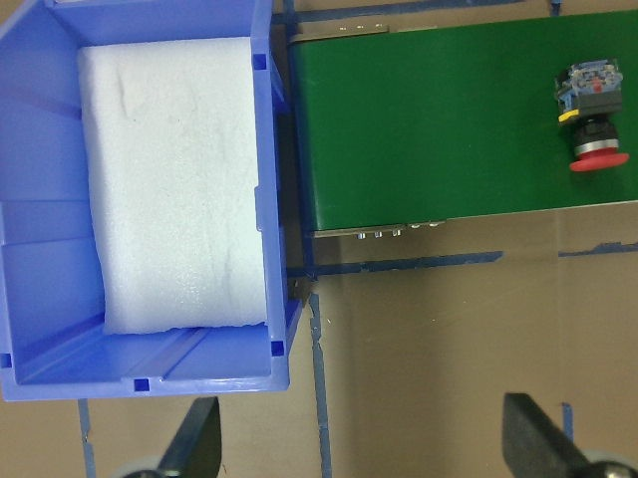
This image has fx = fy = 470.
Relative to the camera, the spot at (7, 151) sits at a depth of 13.7 in.
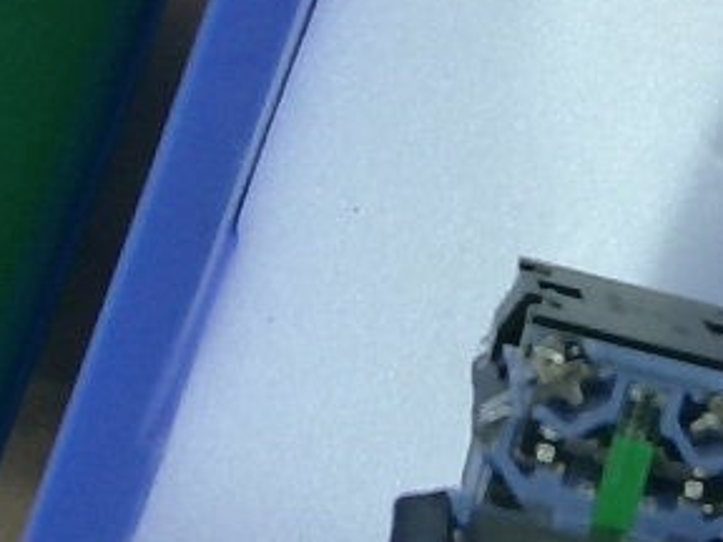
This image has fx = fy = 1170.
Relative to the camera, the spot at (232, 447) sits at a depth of 11.4 in.
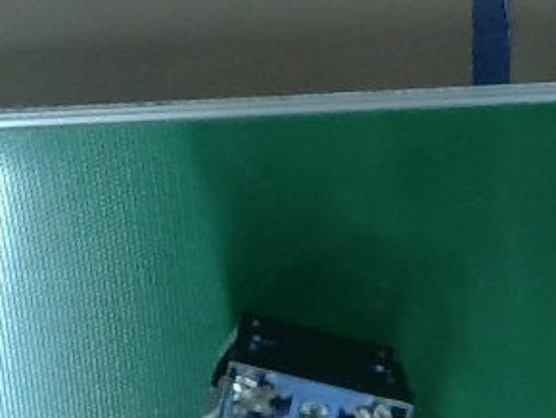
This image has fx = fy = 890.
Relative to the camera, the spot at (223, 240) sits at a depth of 6.8 in.
